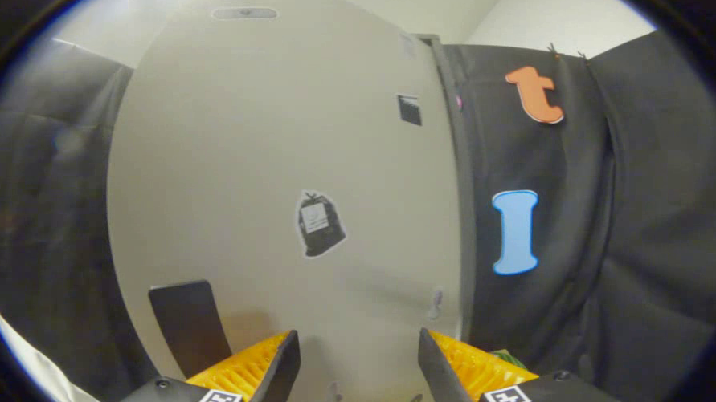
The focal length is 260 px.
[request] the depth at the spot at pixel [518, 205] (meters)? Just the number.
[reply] 0.690
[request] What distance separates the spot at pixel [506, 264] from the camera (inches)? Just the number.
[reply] 27.6
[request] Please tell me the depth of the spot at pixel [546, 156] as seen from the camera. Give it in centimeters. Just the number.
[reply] 65.5
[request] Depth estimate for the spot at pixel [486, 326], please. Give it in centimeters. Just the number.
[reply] 71.6
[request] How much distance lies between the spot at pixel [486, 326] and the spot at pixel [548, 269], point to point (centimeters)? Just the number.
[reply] 30.5
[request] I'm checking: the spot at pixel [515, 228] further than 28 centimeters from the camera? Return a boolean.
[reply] true
